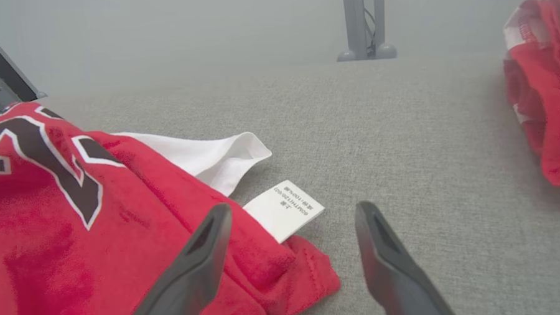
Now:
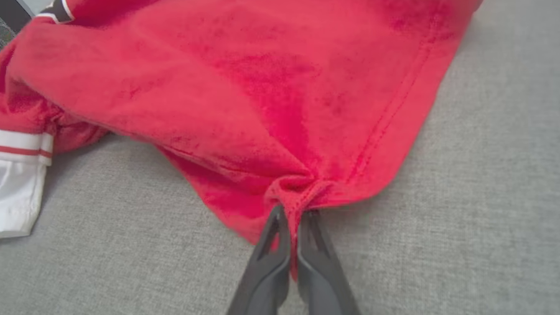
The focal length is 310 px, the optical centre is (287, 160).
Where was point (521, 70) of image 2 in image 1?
[411, 228]
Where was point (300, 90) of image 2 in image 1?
hidden
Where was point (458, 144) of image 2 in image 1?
[347, 307]
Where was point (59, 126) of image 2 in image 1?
hidden
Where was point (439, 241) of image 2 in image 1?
out of view
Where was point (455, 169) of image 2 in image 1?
out of view
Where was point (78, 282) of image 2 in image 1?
out of view
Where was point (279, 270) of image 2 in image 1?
on the gripper
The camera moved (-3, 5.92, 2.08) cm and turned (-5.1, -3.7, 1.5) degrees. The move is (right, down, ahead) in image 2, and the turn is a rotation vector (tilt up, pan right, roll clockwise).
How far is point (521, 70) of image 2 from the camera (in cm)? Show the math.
Same point in image 1: (411, 228)
Lens distortion: small
Corrected for the turn = (411, 228) rotated by (5.1, 3.7, -1.5) degrees = (434, 198)
Disparity in y = 198 - 70 = 128 px
Pixels from centre = 198 - 160 = 38 px
Depth = (focal length * move down - pixels from centre * move ahead) / disparity = (310 * 5.92 - 38 * 2.08) / 128 = (1835.2 - 79.04) / 128 = 1756.16 / 128 = 13.7 cm
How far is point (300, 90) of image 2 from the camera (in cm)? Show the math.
Same point in image 1: hidden, so can't triangulate
Depth by eye ~ 12.8 cm
